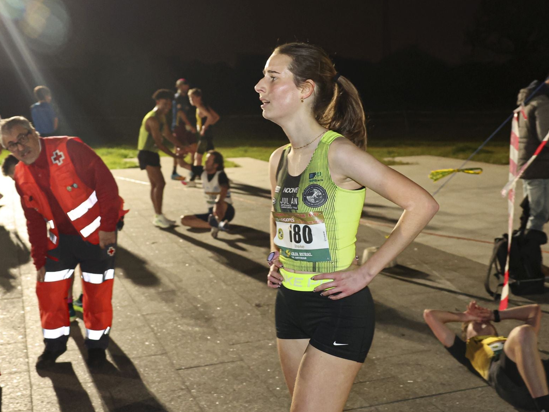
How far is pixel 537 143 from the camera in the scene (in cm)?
658

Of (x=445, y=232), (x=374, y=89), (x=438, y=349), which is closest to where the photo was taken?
(x=438, y=349)

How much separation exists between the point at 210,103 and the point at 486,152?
28595 millimetres

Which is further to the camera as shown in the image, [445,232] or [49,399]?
[445,232]

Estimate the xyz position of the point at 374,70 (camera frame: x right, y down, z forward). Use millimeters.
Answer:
(7472, -10106, 49211)

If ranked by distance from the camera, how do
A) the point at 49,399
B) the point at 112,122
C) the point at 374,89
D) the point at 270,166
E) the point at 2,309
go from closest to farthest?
the point at 270,166
the point at 49,399
the point at 2,309
the point at 112,122
the point at 374,89

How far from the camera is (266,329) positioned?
5474mm

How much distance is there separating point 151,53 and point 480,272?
1685 inches

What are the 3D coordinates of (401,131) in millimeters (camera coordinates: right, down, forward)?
(5778, -3404, 30184)

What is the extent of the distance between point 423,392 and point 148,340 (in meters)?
2.23

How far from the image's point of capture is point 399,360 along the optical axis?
478 centimetres

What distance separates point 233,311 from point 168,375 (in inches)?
56.3

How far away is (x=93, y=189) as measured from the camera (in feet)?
15.5

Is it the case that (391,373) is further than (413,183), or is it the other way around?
(391,373)

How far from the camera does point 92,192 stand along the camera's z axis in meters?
4.69

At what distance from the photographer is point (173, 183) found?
13707 millimetres

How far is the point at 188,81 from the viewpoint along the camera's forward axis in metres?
47.9

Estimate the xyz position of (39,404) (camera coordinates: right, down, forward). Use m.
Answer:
(-1.49, 1.25, 4.16)

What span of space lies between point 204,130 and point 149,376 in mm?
7664

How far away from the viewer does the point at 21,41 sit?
42.0 m

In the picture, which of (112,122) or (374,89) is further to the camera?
(374,89)

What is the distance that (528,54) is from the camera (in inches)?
2403

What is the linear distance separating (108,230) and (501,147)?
18.5 meters
